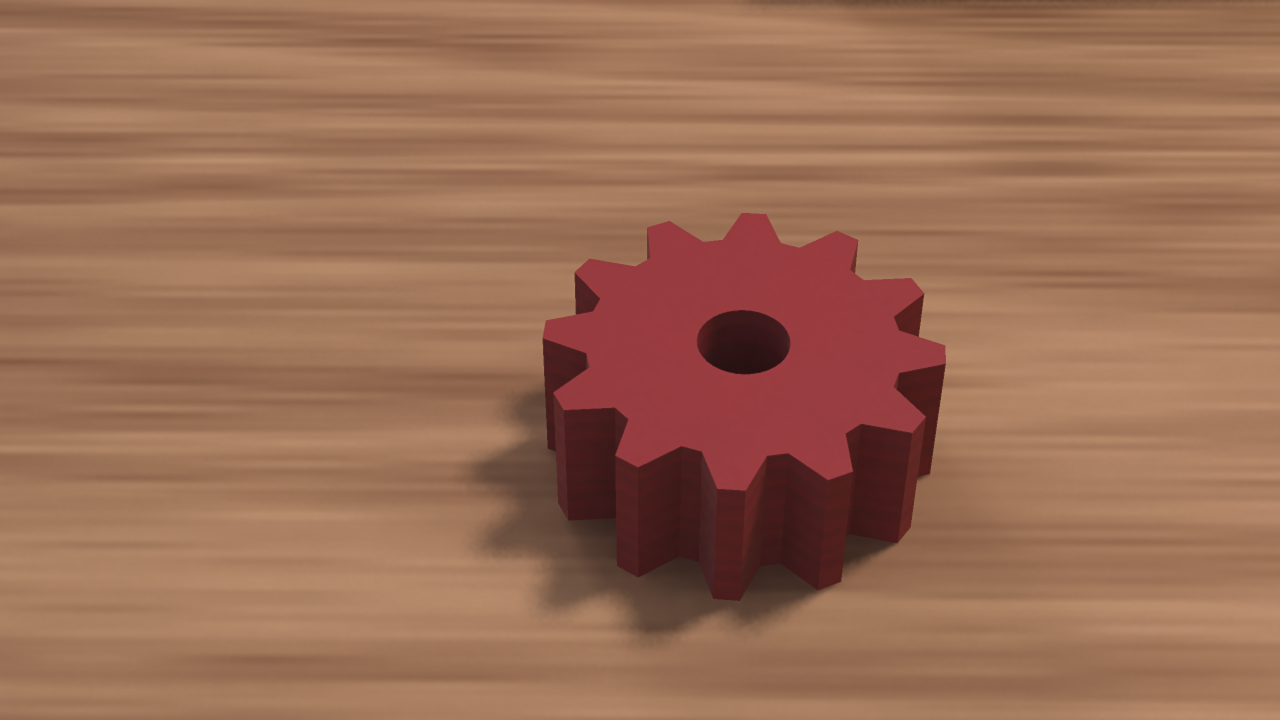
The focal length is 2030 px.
How much distance separates the camera from the gear @ column 741, row 435?
Looks like 0.261 meters.
How much distance separates the camera from the point at column 1164, row 383?
Looks like 0.299 meters.
How much distance separates the camera from the point at column 736, row 538?
Looks like 0.260 meters.
How much distance separates the camera from the point at column 785, row 257?
Looks like 0.286 meters.
How much distance separates the camera from the point at column 728, row 190?
Looks like 0.331 meters.
How much distance separates the camera from the point at column 647, row 403?
Looks like 0.265 meters.
What's the distance to the point at column 221, row 31 from the camera position?
Estimated at 0.364 meters.
How much distance separates the camera from the point at column 419, row 492?
Its depth is about 0.283 meters.
